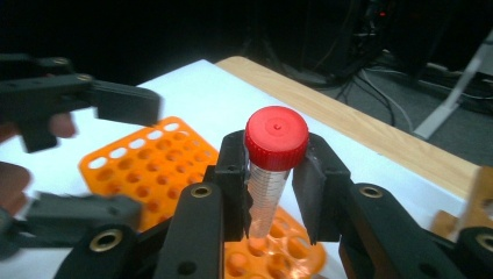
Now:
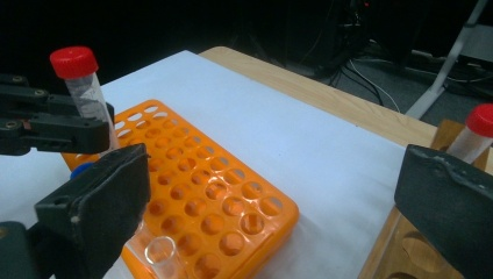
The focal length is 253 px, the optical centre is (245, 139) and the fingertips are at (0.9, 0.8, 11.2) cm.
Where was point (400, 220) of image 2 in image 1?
out of view
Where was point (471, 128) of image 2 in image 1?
out of view
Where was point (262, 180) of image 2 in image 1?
[288, 217]
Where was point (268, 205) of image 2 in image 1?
[295, 245]
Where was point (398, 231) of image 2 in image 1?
out of view
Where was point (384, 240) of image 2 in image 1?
out of view
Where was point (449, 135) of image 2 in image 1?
[491, 186]
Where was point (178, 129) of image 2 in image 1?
[200, 152]
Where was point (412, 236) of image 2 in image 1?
out of view
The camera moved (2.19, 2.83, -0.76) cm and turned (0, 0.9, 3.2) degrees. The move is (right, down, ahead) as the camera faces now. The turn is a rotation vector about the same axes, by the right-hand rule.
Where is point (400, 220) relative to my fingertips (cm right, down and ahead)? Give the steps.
Same point in image 1: out of view, so can't triangulate
Depth by eye ≈ 15.3 cm
Right of the camera = (x − centre x) × depth / focal length = (400 − 245) × 15.3 / 253 = 9.4 cm
Down from the camera = (y − centre y) × depth / focal length = (220 − 139) × 15.3 / 253 = 4.9 cm
Offset = (right, down, depth) − fingertips = (9.4, 4.9, 15.3) − (0.9, 0.8, 11.2) = (8.5, 4.1, 4.1) cm
Between the fingers? no
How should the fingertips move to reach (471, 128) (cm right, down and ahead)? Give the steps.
Same point in image 1: out of view, so can't triangulate
Depth by eye ≈ 15.8 cm
Right of the camera ≈ 14.3 cm
Down from the camera ≈ -0.7 cm
Offset = (right, down, depth) − fingertips = (14.3, -0.7, 15.8) − (0.9, 0.8, 11.2) = (13.4, -1.5, 4.6) cm
Between the fingers? no
